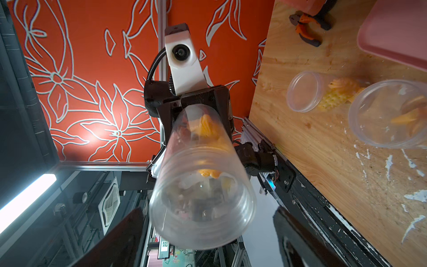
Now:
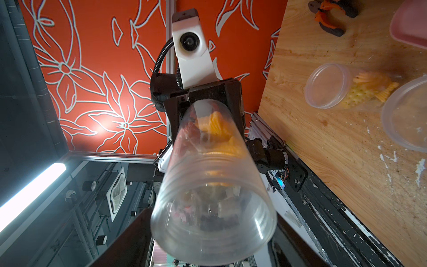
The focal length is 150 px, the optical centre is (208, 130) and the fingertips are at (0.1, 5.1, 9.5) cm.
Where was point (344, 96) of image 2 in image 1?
[319, 100]
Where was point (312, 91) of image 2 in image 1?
[293, 96]
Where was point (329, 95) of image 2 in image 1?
[307, 100]
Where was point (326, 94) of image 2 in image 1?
[304, 99]
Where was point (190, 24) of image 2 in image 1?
[181, 37]
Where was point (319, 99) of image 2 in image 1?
[299, 104]
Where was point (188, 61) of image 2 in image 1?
[180, 70]
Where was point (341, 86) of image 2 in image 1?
[315, 91]
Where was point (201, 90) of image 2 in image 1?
[192, 96]
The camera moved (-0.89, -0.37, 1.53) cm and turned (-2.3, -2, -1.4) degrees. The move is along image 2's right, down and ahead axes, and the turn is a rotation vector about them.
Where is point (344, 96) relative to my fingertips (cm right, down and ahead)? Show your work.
In image 1: (319, 100)
Lens distortion: small
Corrected for the turn = (319, 100) rotated by (2.3, 2, 1.4) degrees = (329, 96)
Shift in x = 329 - 344 = -15 px
Pixels from centre = 329 - 208 = 121 px
Depth = (focal length * move right - pixels from centre * move ahead) / shift = (150 * (-0.89) - 121 * 1.53) / (-15) = (-133.5 - 185.13) / (-15) = -318.63 / (-15) = 21.2 cm
Right of the camera ~ 19.3 cm
Down from the camera ~ -4.5 cm
From the fingertips = (right, down, depth) - fingertips = (19.3, -4.5, 21.2) - (0.1, 5.1, 9.5) = (19.2, -9.6, 11.7) cm
Would closing now pinch that exact spot? no
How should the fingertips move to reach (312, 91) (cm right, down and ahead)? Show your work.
In image 1: (293, 96)
Lens distortion: small, but non-square pixels can throw off triangulation
Depth by eye ~ 25.4 cm
Right of the camera ~ 17.7 cm
Down from the camera ~ -6.1 cm
From the fingertips = (right, down, depth) - fingertips = (17.7, -6.1, 25.4) - (0.1, 5.1, 9.5) = (17.6, -11.2, 15.9) cm
Would closing now pinch that exact spot? no
